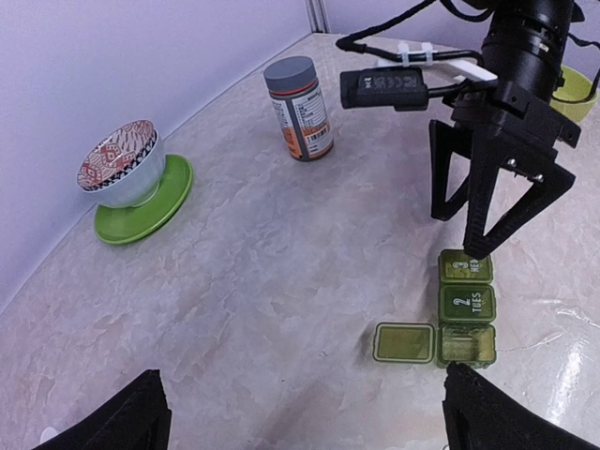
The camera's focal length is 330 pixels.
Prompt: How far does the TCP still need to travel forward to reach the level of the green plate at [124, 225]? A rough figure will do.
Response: about 0.27 m

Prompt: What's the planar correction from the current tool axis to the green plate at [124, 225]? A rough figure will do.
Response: left: 0.22 m, down: 0.08 m

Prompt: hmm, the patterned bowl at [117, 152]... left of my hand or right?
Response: left

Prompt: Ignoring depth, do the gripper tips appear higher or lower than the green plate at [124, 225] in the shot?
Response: lower

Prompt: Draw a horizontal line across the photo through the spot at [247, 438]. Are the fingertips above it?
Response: yes

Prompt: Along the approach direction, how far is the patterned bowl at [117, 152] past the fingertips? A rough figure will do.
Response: about 0.34 m

